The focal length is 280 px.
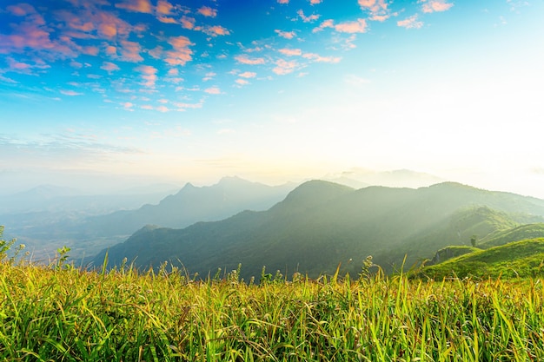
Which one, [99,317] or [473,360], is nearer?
[473,360]

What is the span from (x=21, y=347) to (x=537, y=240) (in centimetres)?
4868

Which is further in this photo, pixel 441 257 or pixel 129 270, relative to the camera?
pixel 441 257

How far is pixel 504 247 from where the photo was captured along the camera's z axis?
121 feet

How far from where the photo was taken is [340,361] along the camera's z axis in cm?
279

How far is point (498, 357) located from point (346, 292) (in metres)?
1.90

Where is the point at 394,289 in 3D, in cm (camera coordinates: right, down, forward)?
(196, 174, 457)

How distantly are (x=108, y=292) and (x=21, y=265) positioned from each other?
3931 millimetres

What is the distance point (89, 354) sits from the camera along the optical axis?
283 centimetres

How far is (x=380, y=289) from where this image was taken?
4.50m

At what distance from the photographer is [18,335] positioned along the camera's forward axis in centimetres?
304

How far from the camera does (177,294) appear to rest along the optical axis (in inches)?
179

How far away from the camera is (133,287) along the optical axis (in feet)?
15.1

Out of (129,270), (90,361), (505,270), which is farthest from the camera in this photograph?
(505,270)

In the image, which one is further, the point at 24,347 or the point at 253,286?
the point at 253,286

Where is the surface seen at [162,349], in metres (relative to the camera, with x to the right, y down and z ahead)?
(-1.10, 1.69, 2.85)

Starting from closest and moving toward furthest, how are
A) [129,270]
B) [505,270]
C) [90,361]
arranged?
[90,361]
[129,270]
[505,270]

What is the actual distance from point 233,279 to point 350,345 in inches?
125

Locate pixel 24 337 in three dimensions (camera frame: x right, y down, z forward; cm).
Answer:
(-254, 161, 292)

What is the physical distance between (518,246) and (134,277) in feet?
148

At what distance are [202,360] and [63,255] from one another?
21.5 ft

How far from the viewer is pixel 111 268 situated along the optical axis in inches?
242

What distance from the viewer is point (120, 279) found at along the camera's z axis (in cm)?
534
